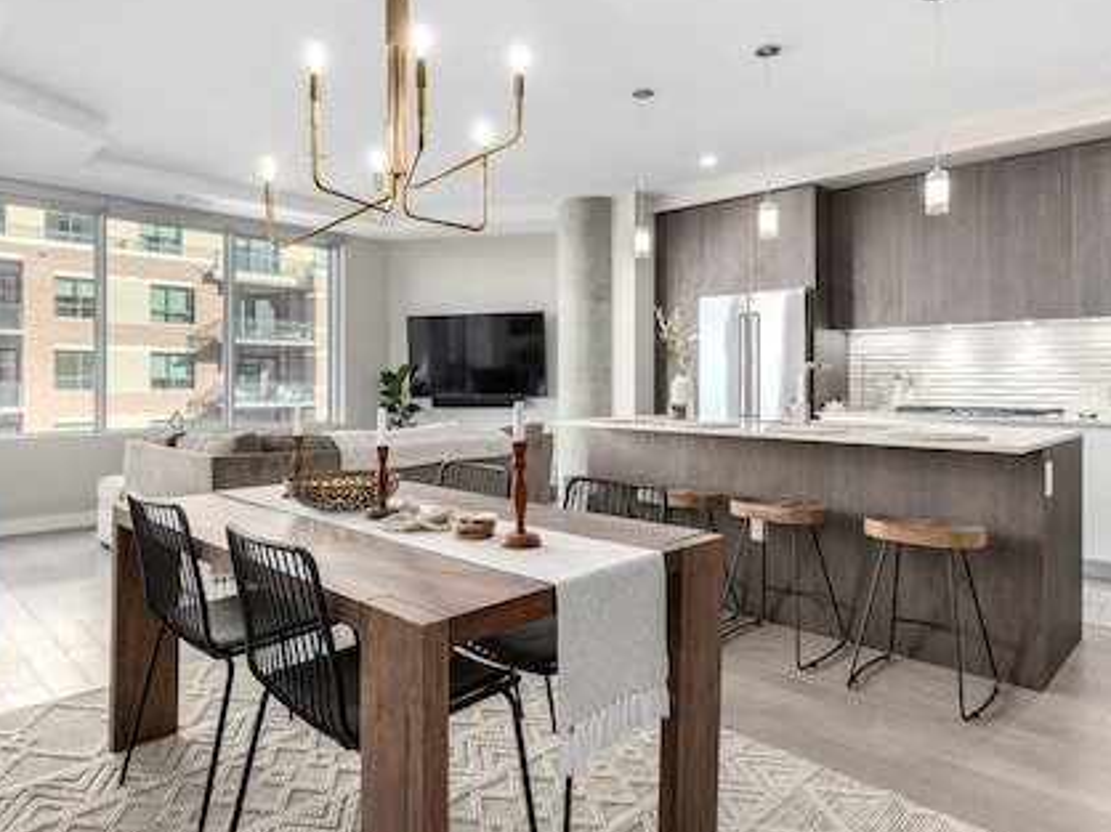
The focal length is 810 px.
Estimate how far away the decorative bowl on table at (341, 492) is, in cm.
268.4
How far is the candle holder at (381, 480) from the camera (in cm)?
261.5
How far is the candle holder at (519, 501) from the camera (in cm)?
212.1
